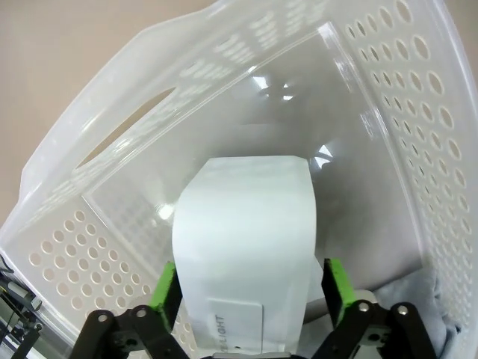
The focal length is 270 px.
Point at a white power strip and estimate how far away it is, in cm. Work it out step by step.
Location: (243, 224)
Edge pixels: (173, 255), (314, 255)
Size in the image = 314 - 173 = 141 px
True size ≈ 4.7 cm
Depth = focal length · true size / size in the image = 270 · 4.7 / 141 = 9.0 cm
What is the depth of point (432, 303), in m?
0.125
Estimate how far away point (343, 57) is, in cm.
11.9
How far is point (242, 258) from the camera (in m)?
0.085
